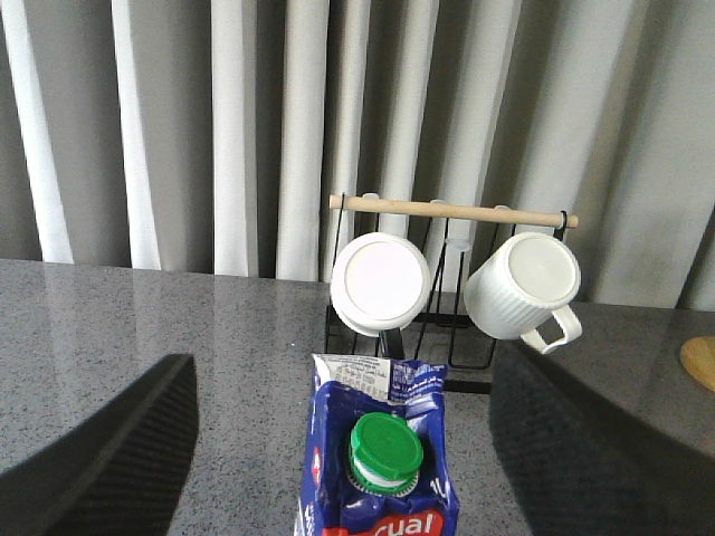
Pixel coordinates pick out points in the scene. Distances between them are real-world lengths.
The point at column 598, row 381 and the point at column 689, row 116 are 33.1 centimetres apart.
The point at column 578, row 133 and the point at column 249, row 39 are 39.2 centimetres apart.
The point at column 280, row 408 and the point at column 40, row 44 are 47.4 centimetres apart.
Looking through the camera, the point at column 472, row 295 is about 55.4 centimetres away.
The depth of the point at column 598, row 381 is 60.3 centimetres.
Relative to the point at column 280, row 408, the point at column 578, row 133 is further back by 13.0 centimetres.
